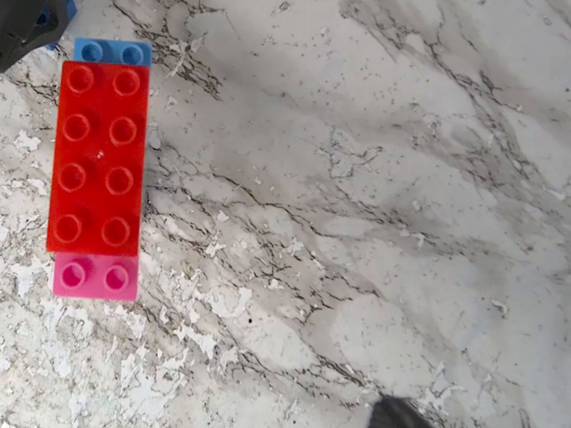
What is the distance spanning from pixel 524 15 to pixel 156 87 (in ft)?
0.835

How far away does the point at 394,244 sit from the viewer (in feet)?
1.075

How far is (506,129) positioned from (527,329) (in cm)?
11.8

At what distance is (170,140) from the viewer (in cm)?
28.7

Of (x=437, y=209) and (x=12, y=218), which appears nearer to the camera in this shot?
(x=12, y=218)

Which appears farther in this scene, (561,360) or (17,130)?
(561,360)

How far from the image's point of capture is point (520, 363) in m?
0.348

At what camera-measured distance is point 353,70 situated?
1.070ft

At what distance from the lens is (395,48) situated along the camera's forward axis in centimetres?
33.6

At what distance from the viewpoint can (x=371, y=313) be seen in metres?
0.321

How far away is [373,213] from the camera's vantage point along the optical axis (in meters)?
0.325

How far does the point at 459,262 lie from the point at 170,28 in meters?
0.231

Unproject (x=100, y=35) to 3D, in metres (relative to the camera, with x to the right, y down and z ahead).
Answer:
(-0.119, -0.108, 0.276)

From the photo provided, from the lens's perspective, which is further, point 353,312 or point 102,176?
point 353,312

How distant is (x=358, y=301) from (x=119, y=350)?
15.0cm

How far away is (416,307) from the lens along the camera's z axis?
0.330 m

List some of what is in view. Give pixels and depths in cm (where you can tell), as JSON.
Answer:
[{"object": "light-blue brick", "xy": [113, 50]}, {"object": "red brick", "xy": [98, 155], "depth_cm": 14.7}, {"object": "pink brick", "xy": [95, 278], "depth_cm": 16.3}]

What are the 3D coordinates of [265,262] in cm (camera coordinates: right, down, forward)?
(-1.5, 2.7, 30.2)
